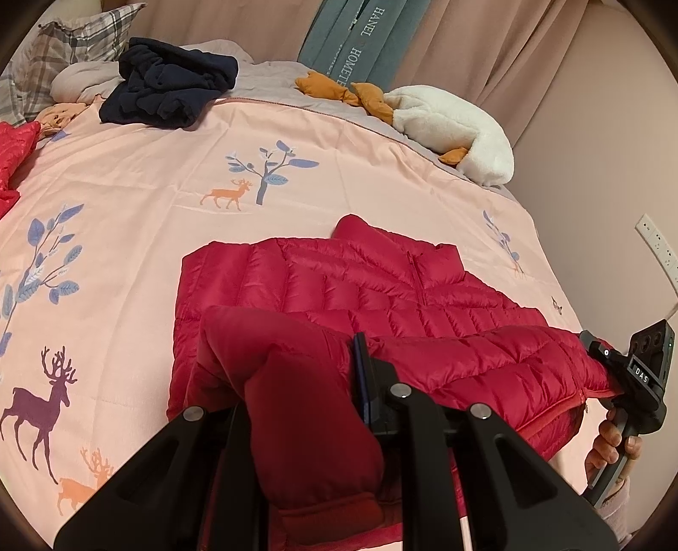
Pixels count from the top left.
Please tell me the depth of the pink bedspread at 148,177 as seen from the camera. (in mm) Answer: 275 mm
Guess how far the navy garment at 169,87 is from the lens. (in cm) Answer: 32 cm
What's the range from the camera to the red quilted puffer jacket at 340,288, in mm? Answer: 224 mm
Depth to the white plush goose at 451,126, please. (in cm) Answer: 62 cm
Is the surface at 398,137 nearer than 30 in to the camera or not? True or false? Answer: true
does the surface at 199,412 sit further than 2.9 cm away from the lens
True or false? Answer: true
